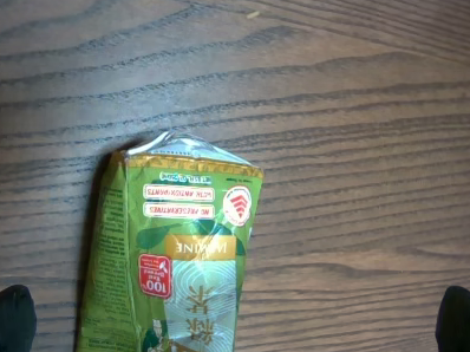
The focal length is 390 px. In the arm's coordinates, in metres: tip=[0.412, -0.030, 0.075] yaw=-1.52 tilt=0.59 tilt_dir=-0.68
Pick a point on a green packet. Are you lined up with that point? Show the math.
Green packet: pixel (178, 196)
Spot straight below the gripper: (180, 268)
Offset right in the picture ≈ -0.001 m
Offset up in the picture ≈ 0.024 m
Picture right, in the arm's axes = (cos(yaw), sin(yaw)) = (cos(-1.52), sin(-1.52)) = (0.051, -0.999)
Picture up, in the arm's axes = (-sin(yaw), cos(yaw)) = (0.999, 0.051)
Move = offset right · picture right + offset up · picture up = -0.001 · (0.051, -0.999) + 0.024 · (0.999, 0.051) = (0.024, 0.002) m
New position = tip + move = (0.412, -0.030) + (0.024, 0.002) = (0.436, -0.028) m
Length of the move = √(0.024² + 0.002²) = 0.024 m
Lined up (within 0.02 m)? 0.024 ≥ 0.02, so no
